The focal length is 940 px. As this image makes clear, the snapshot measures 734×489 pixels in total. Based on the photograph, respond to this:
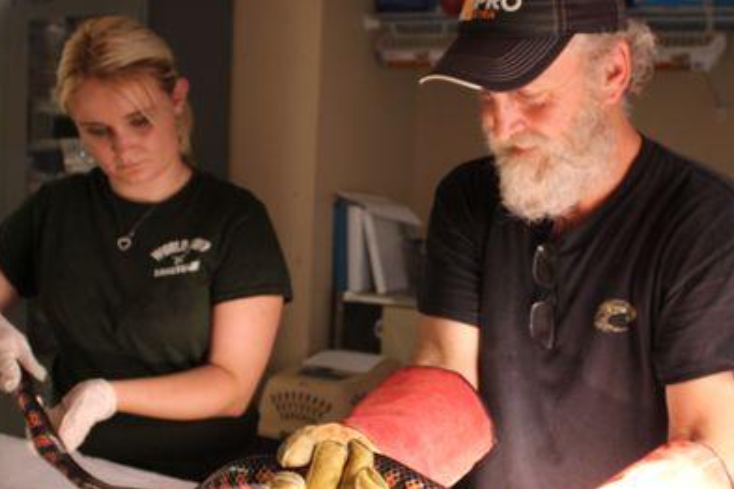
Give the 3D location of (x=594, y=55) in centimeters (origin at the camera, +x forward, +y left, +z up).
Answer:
(129, -31, 26)

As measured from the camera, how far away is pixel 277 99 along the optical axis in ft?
10.9

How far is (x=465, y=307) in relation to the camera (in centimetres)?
148

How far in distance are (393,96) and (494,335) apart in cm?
238

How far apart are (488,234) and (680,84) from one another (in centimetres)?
224

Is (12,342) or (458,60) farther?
(12,342)

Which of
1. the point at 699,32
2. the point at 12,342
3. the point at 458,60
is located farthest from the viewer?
the point at 699,32

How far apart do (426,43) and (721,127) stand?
111 centimetres

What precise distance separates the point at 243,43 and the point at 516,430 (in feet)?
7.43

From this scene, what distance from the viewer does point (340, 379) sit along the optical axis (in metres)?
2.95

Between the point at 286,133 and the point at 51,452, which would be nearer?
the point at 51,452

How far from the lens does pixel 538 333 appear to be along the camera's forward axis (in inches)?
55.5

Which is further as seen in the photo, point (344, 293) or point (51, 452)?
point (344, 293)

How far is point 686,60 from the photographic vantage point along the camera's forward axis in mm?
2998

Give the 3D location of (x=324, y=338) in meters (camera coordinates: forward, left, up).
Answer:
(3.43, 0.16, -0.35)

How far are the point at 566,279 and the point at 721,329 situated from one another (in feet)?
0.82

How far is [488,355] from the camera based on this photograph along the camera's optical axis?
146cm

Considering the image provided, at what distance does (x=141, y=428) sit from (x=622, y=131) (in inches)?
40.7

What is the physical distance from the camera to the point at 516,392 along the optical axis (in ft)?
4.72

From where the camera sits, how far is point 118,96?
177 cm

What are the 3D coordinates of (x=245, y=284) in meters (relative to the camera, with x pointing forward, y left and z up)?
(1.77, 0.23, -0.08)

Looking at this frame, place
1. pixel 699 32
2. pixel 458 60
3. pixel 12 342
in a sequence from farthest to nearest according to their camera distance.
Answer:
pixel 699 32, pixel 12 342, pixel 458 60

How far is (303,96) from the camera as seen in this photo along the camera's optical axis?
3.27 metres
